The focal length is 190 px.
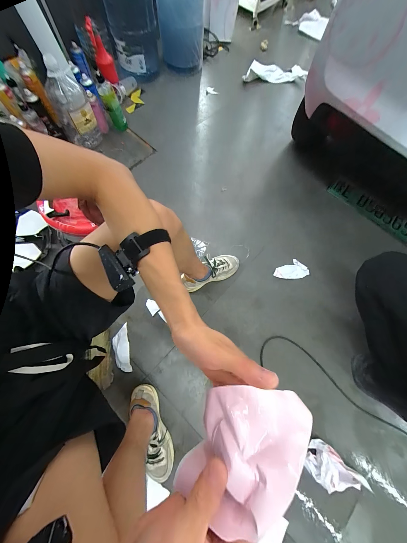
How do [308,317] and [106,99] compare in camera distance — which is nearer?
[308,317]

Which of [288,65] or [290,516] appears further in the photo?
[288,65]

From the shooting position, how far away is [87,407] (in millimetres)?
420

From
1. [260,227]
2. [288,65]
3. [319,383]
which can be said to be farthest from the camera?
[288,65]

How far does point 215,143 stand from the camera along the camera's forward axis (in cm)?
108.5

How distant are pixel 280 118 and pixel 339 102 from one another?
1.848 ft

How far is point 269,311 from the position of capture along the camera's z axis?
2.738 ft

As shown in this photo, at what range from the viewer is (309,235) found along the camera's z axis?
0.914 m

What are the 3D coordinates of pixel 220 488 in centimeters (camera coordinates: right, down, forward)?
(1.4, 18.2, 16.0)

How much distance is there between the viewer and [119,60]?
1126 mm

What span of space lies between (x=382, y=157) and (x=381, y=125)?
0.273 metres

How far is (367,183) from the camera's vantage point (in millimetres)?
972

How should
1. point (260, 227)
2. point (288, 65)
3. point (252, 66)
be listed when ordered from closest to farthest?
1. point (260, 227)
2. point (252, 66)
3. point (288, 65)

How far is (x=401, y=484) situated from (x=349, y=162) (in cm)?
130.8

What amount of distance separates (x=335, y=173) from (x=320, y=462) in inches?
49.58

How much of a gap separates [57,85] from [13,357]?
1.102 m

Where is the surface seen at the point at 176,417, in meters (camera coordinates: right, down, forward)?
(-0.097, 0.518, 0.678)

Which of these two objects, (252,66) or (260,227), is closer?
(260,227)

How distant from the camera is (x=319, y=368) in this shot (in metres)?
0.753

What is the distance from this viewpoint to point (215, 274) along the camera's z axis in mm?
749

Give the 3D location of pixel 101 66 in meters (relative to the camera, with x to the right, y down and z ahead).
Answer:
(-0.560, -1.125, 1.048)

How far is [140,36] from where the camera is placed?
0.989 meters

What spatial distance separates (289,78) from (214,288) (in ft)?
5.379
